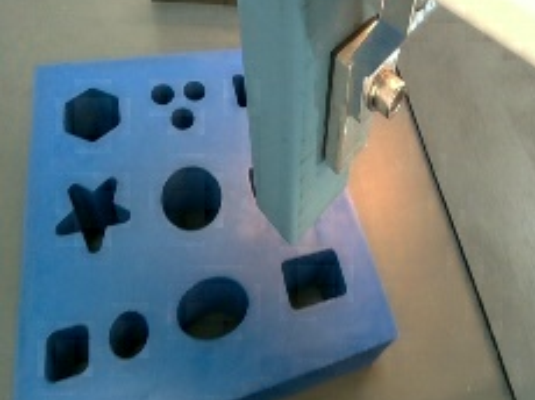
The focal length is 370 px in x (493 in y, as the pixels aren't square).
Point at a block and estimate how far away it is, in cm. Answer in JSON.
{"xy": [159, 296], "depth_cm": 23.1}
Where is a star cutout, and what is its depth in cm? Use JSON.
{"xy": [96, 210], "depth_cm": 26.5}
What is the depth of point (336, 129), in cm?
13.3
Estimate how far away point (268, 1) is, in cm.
10.6
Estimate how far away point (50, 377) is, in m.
0.205
